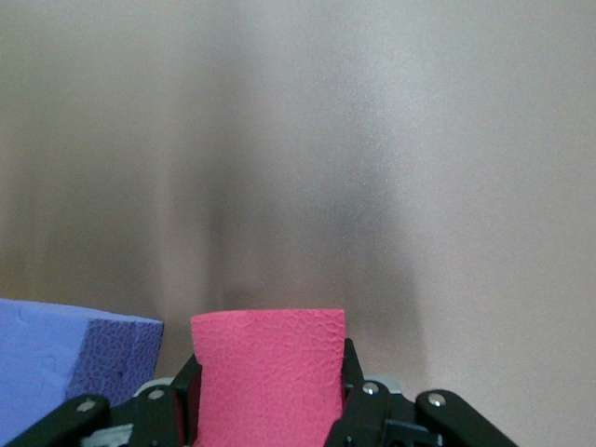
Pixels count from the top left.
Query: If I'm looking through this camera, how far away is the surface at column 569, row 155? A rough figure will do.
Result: 19 cm.
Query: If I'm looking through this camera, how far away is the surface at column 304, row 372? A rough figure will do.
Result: 13 cm.
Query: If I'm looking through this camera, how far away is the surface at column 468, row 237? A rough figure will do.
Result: 19 cm.
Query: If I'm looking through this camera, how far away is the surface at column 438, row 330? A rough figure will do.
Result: 18 cm.
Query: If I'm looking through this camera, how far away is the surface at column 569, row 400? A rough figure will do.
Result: 16 cm.
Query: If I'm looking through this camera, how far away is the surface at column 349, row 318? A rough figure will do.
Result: 18 cm.
